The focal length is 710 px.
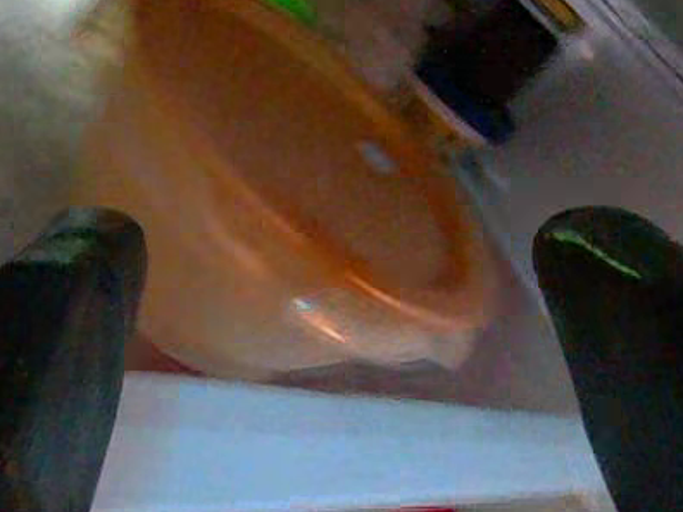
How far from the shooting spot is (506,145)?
1.590ft

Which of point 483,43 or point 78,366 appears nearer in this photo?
point 78,366

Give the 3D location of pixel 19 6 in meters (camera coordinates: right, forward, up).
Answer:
(-0.114, 0.237, 0.089)

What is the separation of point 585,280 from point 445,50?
37.3cm

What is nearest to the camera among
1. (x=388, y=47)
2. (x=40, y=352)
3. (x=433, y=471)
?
(x=40, y=352)

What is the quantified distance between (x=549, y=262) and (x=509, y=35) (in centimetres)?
36.4

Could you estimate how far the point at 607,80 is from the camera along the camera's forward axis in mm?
457

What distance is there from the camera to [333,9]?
0.333 metres

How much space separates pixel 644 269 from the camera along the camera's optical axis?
0.264 ft

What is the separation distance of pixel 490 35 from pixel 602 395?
0.380 meters

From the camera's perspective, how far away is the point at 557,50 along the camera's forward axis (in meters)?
0.435

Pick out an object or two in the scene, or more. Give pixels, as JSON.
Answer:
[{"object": "tub", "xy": [273, 224]}]

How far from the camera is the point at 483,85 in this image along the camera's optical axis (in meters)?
0.442

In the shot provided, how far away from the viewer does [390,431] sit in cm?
21.7

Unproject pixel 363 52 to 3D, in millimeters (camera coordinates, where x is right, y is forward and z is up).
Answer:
(11, 344, 101)

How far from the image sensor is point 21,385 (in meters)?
0.061

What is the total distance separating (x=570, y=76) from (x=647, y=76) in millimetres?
49

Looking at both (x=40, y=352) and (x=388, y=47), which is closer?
(x=40, y=352)
